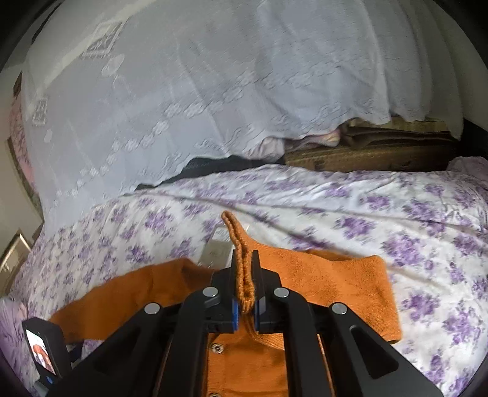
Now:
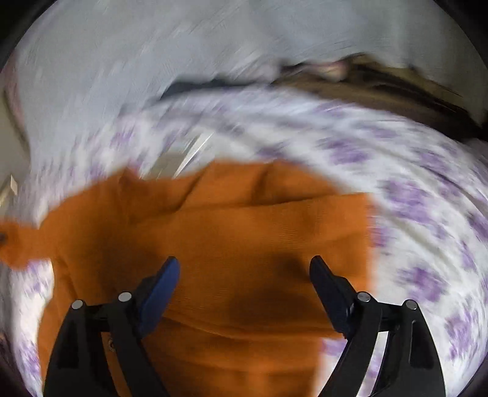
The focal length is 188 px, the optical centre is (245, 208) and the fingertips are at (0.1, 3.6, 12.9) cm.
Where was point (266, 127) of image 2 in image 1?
[293, 216]
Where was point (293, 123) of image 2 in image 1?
[313, 209]
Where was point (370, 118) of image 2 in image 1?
[369, 188]
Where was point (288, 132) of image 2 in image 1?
[312, 218]
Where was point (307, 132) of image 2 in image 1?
[325, 217]
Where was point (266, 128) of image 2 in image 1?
[294, 216]
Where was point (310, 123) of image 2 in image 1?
[327, 208]
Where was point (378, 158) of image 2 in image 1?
[379, 225]
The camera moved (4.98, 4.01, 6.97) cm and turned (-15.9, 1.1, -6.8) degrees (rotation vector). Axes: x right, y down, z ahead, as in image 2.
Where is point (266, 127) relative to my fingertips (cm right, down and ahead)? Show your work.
Match in image 1: (293, 216)
Lens distortion: too large to triangulate
Estimated depth ≈ 22.1 cm
Right of the camera ≈ 2.6 cm
Down from the camera ≈ -10.2 cm
From the fingertips = (right, down, depth) - fingertips = (2.6, -10.2, 22.1) - (0.1, 3.6, 12.9) = (2.5, -13.8, 9.2) cm
Between the fingers? no
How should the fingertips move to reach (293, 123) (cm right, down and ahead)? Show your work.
Match in image 1: (313, 209)
Lens distortion: too large to triangulate
Estimated depth ≈ 21.3 cm
Right of the camera ≈ 5.9 cm
Down from the camera ≈ -10.6 cm
From the fingertips = (right, down, depth) - fingertips = (5.9, -10.6, 21.3) - (0.1, 3.6, 12.9) = (5.8, -14.2, 8.4) cm
Between the fingers? no
